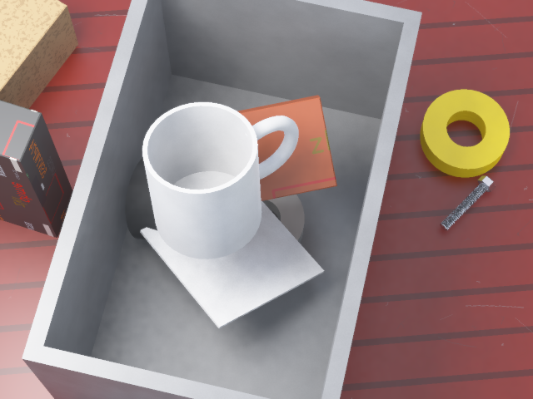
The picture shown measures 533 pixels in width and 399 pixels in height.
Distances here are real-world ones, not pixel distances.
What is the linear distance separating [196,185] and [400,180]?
8.23 inches

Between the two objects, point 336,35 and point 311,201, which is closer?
point 336,35

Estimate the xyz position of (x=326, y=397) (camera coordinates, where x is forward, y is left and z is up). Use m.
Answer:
(0.769, -0.037, -0.124)

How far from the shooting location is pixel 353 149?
1008mm

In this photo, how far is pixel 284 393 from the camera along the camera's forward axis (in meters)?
0.94

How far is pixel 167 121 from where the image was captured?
0.81 meters

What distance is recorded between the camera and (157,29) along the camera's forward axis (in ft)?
3.04

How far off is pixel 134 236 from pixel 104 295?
5.2cm

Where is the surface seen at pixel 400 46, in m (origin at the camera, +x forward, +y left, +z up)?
(0.854, -0.093, 0.106)

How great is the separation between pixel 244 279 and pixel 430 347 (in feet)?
0.52

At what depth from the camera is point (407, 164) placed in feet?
3.30

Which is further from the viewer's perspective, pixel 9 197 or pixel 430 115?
pixel 430 115

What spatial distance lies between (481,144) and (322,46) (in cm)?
16.5

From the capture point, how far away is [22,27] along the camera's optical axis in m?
0.97

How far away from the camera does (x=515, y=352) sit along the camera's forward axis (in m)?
0.95

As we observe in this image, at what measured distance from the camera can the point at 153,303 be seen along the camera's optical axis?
0.96 m

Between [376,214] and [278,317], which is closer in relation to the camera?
[376,214]
